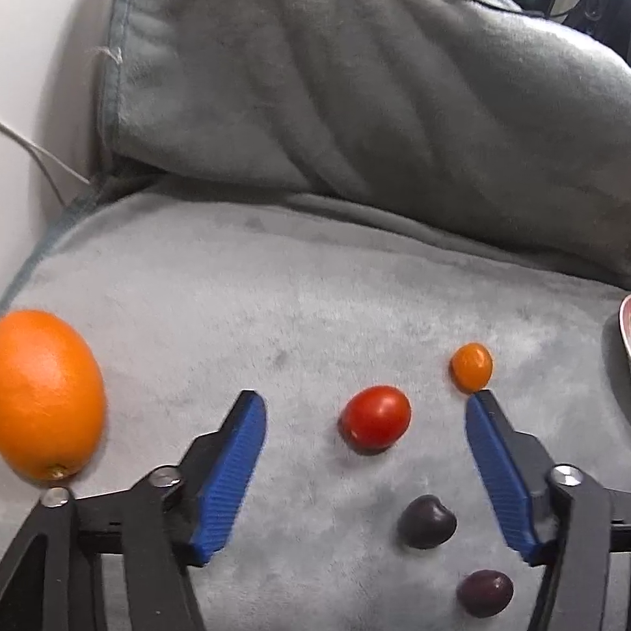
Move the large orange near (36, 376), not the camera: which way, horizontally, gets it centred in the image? right
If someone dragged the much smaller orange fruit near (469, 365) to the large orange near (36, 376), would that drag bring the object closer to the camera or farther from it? closer
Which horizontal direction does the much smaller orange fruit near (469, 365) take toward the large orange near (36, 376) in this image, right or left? left
